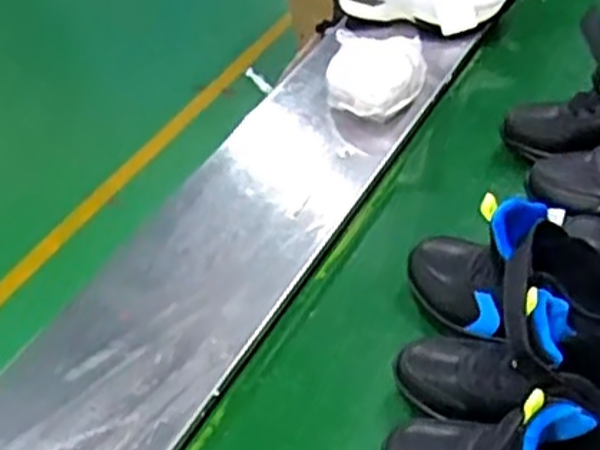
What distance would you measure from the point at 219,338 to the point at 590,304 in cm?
39.3

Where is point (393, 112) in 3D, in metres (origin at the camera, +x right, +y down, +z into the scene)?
(0.134, -0.158, 1.195)

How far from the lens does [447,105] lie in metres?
1.309

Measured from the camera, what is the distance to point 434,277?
3.034ft

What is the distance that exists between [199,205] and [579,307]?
554 mm

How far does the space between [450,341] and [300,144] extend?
53.1cm

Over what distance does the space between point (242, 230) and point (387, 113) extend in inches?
11.28

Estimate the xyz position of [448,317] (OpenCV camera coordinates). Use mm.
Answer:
(160, 99, 878)

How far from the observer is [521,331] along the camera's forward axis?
2.243ft

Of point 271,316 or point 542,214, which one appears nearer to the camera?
point 542,214

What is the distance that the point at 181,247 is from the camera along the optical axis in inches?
42.10

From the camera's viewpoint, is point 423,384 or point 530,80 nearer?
point 423,384

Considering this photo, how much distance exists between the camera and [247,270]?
0.997m

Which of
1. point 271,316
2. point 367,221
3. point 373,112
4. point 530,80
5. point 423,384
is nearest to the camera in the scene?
point 423,384

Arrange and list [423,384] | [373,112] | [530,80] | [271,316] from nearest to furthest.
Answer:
1. [423,384]
2. [271,316]
3. [373,112]
4. [530,80]

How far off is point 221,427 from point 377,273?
0.275m

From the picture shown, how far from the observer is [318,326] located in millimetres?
947

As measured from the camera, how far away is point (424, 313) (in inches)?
35.94

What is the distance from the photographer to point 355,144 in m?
1.214

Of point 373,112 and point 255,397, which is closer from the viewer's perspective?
point 255,397

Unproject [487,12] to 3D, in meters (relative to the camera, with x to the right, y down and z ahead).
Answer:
(0.297, -0.332, 1.332)

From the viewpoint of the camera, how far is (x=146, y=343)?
926mm

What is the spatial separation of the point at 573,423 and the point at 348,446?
25.2 centimetres
